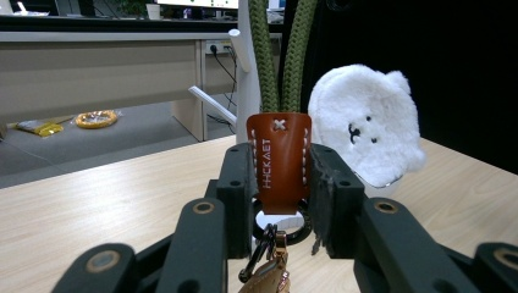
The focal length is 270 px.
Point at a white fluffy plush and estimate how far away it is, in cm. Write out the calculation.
Pixel: (362, 111)
Opposite edges: (352, 65), (376, 186)
Span in the image = √((376 - 352)² + (186 - 65)²) = 123 px
Physical span ≈ 13.8 cm
Distance = focal length × physical span / span in the image = 270 × 13.8 / 123 = 30.3 cm
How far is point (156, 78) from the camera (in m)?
1.459
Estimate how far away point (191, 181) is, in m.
0.381
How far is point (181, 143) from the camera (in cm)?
177.8
